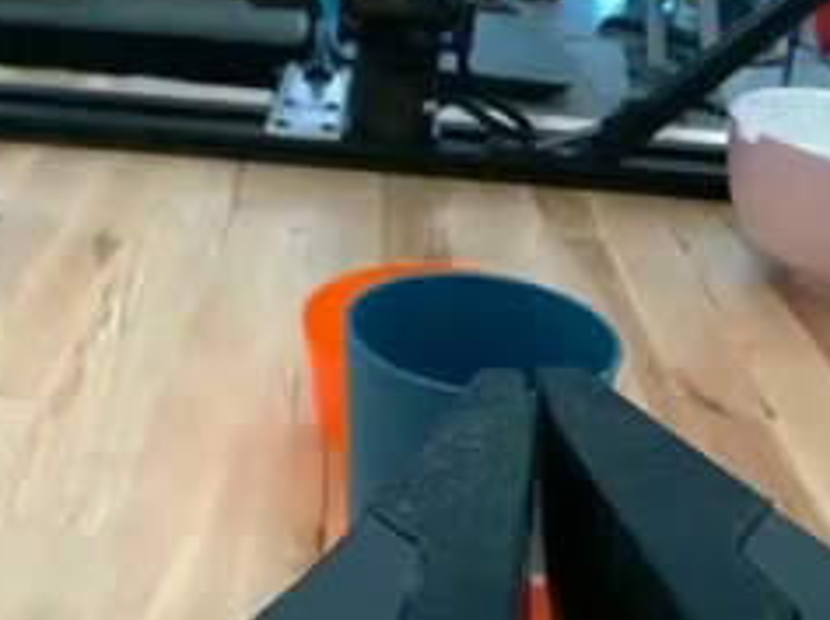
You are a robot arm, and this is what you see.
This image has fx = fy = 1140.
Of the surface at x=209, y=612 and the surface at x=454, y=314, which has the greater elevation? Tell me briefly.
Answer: The surface at x=454, y=314 is higher.
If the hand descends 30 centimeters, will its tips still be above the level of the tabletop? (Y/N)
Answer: N
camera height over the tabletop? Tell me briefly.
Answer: The camera is at 25.0 centimeters.
